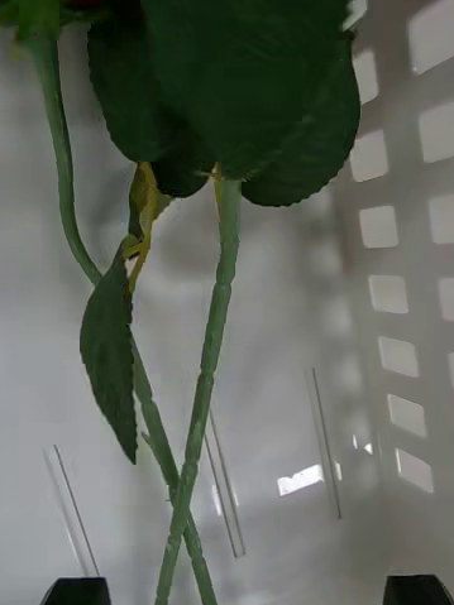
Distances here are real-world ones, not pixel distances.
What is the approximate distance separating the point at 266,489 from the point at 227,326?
0.074m

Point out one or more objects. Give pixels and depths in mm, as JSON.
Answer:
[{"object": "rose stem", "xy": [199, 419], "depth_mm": 191}]

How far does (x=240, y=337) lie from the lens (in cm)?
19.9

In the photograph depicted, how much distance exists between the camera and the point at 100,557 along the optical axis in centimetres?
19.1

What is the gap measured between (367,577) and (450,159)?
0.611 feet

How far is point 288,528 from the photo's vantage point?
21.2cm

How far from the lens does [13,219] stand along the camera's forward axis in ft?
0.569

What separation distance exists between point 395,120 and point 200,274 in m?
0.085

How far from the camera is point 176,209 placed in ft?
0.615

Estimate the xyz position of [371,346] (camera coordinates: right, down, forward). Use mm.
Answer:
(60, 19, 206)

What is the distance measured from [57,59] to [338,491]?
20.1 centimetres

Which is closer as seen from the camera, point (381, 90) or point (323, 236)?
point (381, 90)

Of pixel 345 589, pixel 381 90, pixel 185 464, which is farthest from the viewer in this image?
pixel 345 589

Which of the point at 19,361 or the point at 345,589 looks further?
the point at 345,589

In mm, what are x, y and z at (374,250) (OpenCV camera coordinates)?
(56, -19, 190)

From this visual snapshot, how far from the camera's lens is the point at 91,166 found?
179 millimetres

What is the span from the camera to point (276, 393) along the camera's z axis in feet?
0.673

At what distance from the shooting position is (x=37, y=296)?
17.8 cm
